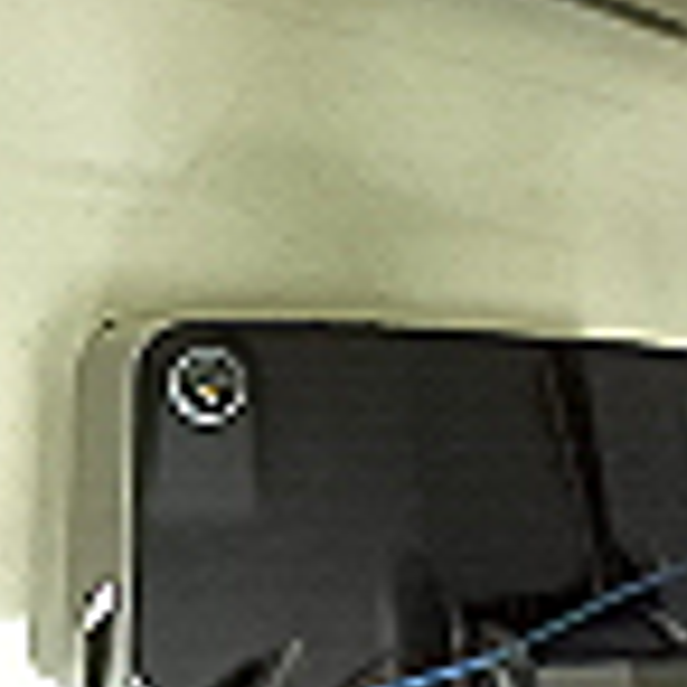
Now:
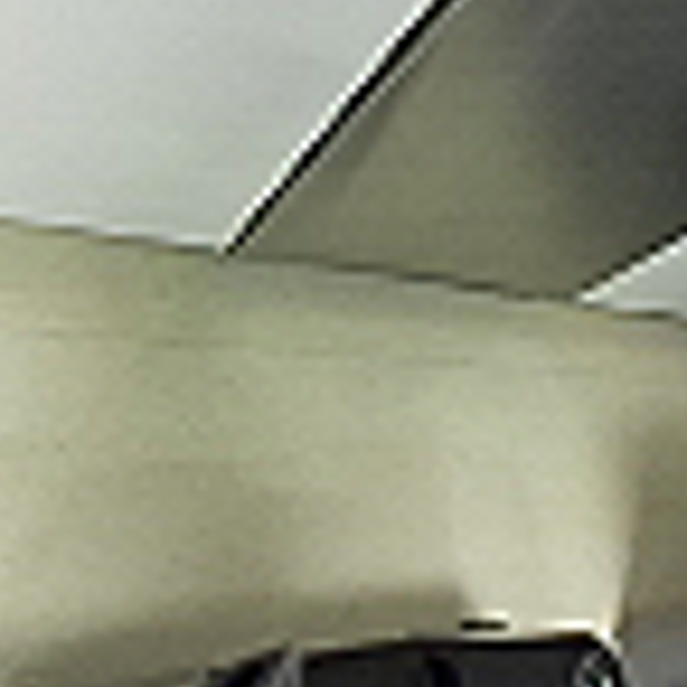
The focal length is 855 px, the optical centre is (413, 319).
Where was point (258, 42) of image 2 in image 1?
out of view
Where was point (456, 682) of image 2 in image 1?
[581, 381]
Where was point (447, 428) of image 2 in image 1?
[582, 164]
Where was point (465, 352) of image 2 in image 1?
[611, 89]
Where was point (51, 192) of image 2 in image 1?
out of view
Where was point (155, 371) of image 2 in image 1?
[283, 50]
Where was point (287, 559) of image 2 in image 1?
[404, 264]
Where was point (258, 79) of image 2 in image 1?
out of view
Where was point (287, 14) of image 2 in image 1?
out of view
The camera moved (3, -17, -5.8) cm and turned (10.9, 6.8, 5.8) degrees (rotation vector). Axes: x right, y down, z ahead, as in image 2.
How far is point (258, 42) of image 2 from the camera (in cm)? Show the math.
In image 1: out of view, so can't triangulate
Estimated depth ≈ 77.0 cm
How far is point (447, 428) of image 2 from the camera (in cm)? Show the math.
In image 1: (582, 164)
Lens distortion: small
Without the rotation = (582, 164) rotated by (-10.9, -6.8, -5.8) degrees = (469, 319)
Shift in y = 319 − 428 = -109 px
Pixels from centre = 319 − 319 = 0 px
Depth = (focal length × move down − pixels from centre × move ahead) ÷ shift = (855 × (-17) − 0 × (-5.8)) ÷ (-109) = (-14535 − 0) ÷ (-109) = -14535 ÷ (-109) = 133.3 cm
